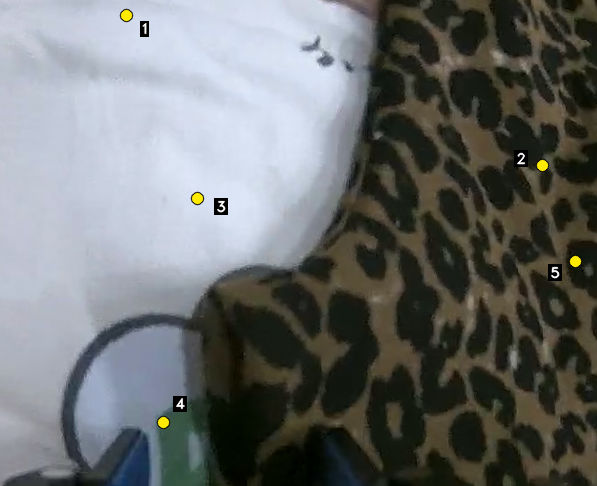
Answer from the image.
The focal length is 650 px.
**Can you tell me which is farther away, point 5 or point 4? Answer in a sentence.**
Point 5 is further away.

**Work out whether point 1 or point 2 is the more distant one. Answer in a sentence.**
I think point 2.

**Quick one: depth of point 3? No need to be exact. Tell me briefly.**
Maybe 0.19 meters.

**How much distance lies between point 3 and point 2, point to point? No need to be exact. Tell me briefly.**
Approximately 0.15 meters.

